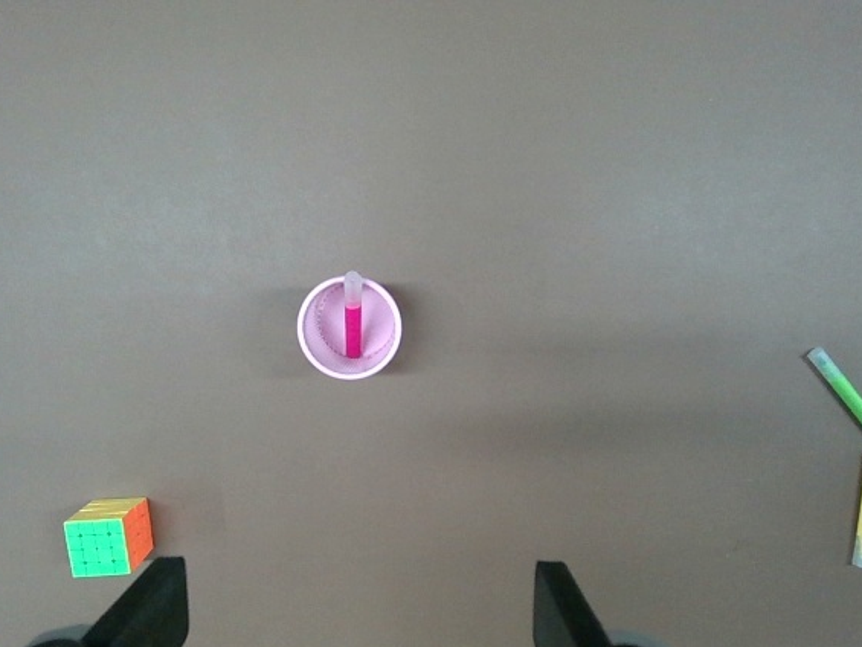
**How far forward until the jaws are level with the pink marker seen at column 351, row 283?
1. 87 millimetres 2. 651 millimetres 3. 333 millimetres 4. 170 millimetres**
3

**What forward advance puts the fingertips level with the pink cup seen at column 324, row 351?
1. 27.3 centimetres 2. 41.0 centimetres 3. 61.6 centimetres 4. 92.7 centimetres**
2

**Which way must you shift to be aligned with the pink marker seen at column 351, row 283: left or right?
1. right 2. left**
2

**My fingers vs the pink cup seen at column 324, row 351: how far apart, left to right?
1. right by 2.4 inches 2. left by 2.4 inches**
2

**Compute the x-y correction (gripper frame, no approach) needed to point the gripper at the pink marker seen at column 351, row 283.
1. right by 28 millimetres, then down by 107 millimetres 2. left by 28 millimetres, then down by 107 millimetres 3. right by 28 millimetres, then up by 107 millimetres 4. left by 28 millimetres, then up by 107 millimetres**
4

